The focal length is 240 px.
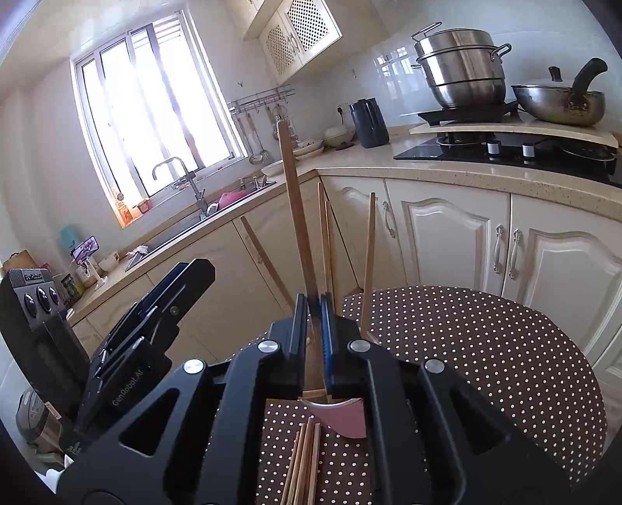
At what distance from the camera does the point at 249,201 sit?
3.078 feet

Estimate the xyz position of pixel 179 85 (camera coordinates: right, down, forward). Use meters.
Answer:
(-0.885, -1.031, 1.170)

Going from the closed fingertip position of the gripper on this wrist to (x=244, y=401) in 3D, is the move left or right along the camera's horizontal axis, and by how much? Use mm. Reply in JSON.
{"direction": "left", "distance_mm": 19}

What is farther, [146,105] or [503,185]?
[146,105]

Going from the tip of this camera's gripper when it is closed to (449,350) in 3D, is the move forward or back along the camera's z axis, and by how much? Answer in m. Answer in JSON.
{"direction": "forward", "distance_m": 0.105}

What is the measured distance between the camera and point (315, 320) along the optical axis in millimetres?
118

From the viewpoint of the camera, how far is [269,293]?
107.1cm

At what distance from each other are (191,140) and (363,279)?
4.437 feet

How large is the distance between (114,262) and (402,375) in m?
1.496

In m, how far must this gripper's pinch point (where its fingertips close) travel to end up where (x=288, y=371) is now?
0.061

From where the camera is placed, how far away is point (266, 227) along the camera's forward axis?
3.258ft

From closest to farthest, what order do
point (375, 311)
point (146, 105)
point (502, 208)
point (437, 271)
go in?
point (375, 311) < point (502, 208) < point (437, 271) < point (146, 105)

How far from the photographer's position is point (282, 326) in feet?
0.302

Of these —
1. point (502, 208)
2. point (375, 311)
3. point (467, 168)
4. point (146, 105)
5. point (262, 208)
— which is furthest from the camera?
point (146, 105)

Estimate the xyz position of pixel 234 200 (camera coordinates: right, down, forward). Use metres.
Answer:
(-0.377, -0.194, 1.118)

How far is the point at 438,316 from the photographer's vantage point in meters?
0.286

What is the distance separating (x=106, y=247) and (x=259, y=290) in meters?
1.063

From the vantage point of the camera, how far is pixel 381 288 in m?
1.118

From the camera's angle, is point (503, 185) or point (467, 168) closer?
point (503, 185)

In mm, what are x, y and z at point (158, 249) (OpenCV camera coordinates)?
(-653, 43, 867)

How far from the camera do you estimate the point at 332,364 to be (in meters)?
0.071

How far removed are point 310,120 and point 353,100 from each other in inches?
13.38

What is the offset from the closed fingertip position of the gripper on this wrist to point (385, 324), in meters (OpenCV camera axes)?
(0.103, 0.084, 0.184)

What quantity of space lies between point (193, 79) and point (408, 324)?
5.807ft

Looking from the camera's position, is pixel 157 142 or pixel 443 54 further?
pixel 157 142

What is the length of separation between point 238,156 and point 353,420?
1574 mm

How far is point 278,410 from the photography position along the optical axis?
0.804 feet
